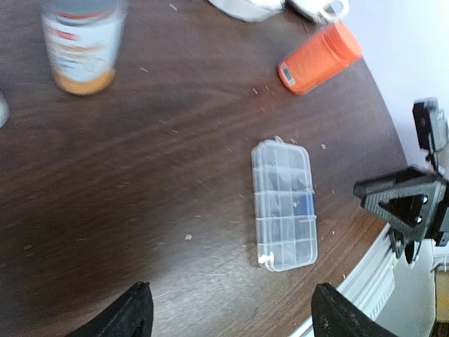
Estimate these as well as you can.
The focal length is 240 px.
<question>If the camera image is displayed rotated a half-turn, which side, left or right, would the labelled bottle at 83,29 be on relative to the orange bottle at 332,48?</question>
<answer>Right</answer>
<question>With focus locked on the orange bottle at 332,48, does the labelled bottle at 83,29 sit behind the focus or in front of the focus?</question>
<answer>In front of the focus</answer>
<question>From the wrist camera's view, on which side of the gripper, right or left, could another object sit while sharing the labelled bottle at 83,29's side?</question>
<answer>Left</answer>
